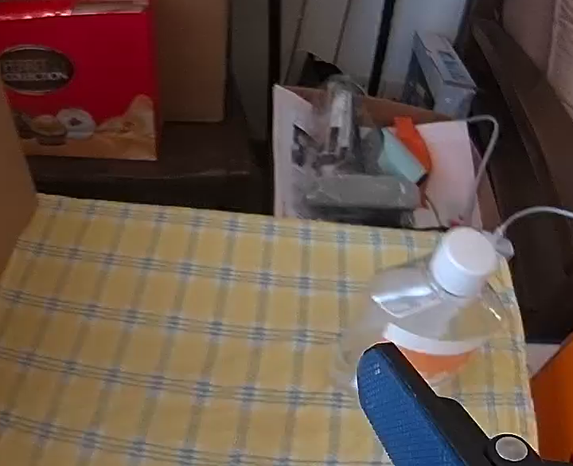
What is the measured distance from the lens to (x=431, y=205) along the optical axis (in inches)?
29.38

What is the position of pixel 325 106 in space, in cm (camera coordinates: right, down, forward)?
(6.4, -18.7, 72.2)

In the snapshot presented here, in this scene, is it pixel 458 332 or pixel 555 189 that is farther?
pixel 555 189

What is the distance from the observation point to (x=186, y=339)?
12.55 inches

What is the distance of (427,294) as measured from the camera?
0.233 m

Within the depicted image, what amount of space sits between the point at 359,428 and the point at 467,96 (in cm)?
72.2

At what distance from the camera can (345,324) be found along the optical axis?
0.345 metres

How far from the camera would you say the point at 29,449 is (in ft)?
0.807

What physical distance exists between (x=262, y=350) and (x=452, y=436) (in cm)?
25.0

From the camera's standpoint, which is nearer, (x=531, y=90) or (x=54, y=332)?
(x=54, y=332)

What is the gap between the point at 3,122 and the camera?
290 millimetres

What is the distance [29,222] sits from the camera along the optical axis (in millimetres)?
361

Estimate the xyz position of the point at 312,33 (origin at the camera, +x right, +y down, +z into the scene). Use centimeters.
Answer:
(7.1, -42.1, 99.7)

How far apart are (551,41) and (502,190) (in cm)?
32.1

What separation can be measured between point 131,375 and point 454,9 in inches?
40.39

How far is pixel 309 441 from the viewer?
284 millimetres

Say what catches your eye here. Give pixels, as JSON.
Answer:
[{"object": "clear bottle", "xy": [434, 300]}]

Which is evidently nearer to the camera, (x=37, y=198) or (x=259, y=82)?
(x=37, y=198)
